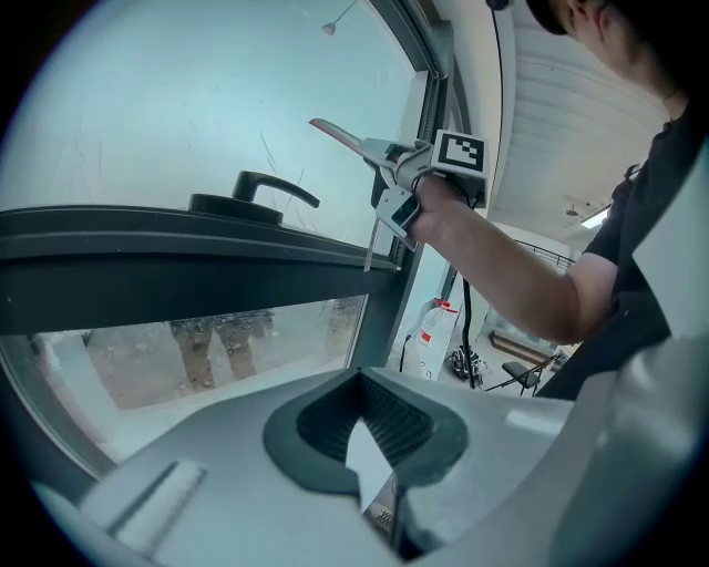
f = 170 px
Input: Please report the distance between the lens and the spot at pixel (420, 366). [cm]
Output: approx. 73.9 cm
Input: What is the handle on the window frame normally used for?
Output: It is normally used to open, close and latch the window.
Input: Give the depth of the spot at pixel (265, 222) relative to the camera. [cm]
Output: approx. 19.3 cm
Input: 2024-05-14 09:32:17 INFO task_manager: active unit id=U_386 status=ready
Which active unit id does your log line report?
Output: U_386
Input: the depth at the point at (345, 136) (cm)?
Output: approx. 23.2 cm
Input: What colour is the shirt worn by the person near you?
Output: Black or very dark
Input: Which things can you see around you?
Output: I can see a window with a handle, a person's arm holding a device with a black-and-white square marker, a chair in the background, and a gripper in the foreground.
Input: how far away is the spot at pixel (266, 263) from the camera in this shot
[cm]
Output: approx. 19.2 cm
